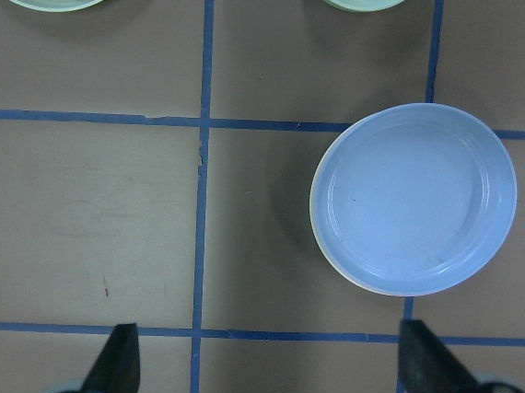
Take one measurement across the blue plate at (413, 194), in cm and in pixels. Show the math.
Real size ≈ 20.7 cm
Edge pixels: (413, 104), (413, 294)
Size in the image = 294 - 104 = 190 px
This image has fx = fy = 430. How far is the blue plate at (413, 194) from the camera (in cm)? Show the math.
Distance = focal length × real size / size in the image = 430 × 20.7 / 190 = 46.8 cm
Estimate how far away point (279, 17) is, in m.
0.455
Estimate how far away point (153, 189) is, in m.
0.475
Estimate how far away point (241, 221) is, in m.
0.481
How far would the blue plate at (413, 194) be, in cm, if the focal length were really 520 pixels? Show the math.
Distance = focal length × real size / size in the image = 520 × 20.7 / 190 = 56.7 cm
